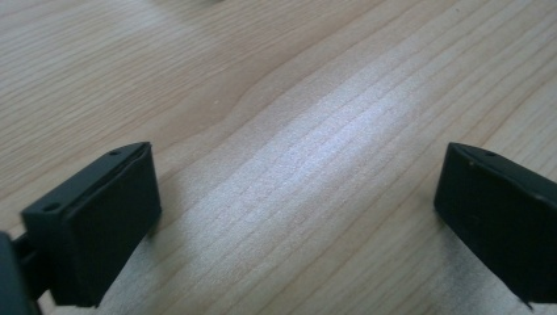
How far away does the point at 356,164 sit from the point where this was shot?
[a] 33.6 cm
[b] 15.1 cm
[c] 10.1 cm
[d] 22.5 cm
[c]
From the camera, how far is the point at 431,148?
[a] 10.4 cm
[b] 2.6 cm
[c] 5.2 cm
[a]
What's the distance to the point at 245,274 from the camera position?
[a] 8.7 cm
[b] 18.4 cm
[a]
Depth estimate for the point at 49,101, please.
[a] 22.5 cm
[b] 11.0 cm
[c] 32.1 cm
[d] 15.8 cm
[b]
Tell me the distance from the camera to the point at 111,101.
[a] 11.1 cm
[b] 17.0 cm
[a]
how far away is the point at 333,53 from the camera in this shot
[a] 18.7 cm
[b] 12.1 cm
[b]
